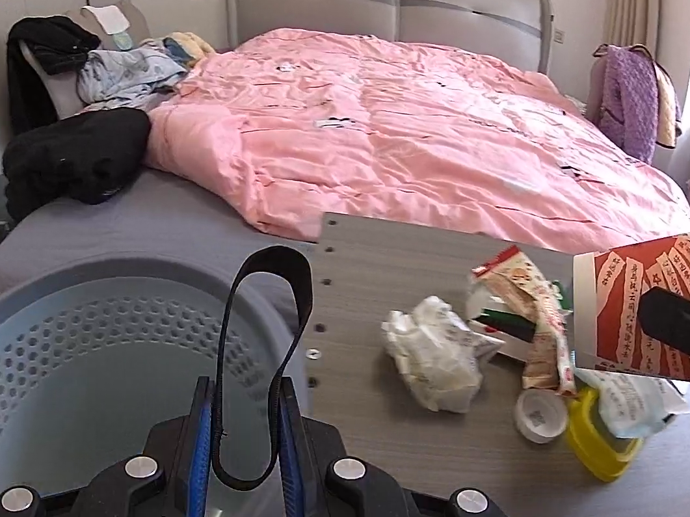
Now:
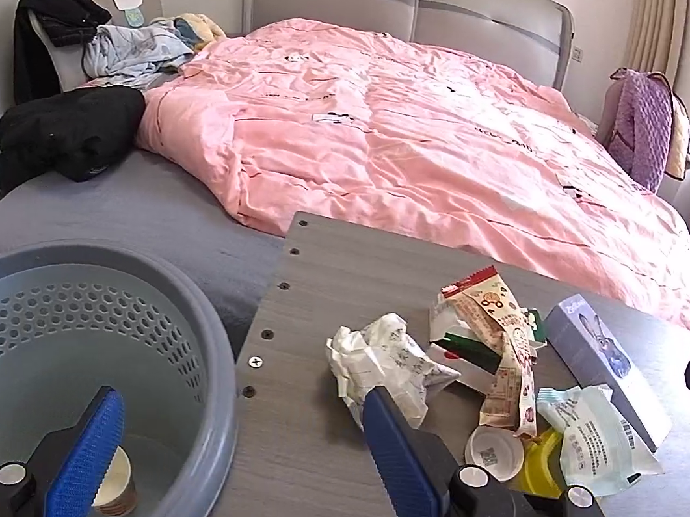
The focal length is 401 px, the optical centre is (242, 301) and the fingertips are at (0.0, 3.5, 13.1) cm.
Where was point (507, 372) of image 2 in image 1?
[544, 337]
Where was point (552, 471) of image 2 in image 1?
[594, 422]
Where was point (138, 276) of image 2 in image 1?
[186, 282]
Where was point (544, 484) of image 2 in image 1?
[588, 436]
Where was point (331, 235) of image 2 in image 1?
[360, 231]
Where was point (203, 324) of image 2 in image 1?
[264, 320]
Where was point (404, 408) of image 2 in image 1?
[458, 378]
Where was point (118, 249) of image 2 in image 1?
[162, 258]
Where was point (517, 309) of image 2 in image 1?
[543, 281]
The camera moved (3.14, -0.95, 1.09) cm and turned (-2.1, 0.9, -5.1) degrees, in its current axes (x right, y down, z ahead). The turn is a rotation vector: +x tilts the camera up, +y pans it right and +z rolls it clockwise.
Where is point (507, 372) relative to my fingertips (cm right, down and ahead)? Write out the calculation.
In image 1: (544, 337)
Lens distortion: too large to triangulate
Estimated depth ≈ 18.9 cm
Right of the camera ≈ 15.0 cm
Down from the camera ≈ 4.1 cm
Offset = (right, down, depth) - fingertips = (15.0, 4.1, 18.9) - (0.0, 3.5, 13.1) = (15.0, 0.6, 5.8) cm
Is that point where the fingertips would close? no
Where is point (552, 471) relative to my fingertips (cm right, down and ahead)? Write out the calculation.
In image 1: (594, 422)
Lens distortion: too large to triangulate
Estimated depth ≈ 16.8 cm
Right of the camera ≈ 18.3 cm
Down from the camera ≈ 10.1 cm
Offset = (right, down, depth) - fingertips = (18.3, 10.1, 16.8) - (0.0, 3.5, 13.1) = (18.3, 6.6, 3.7) cm
Is that point where the fingertips would close? no
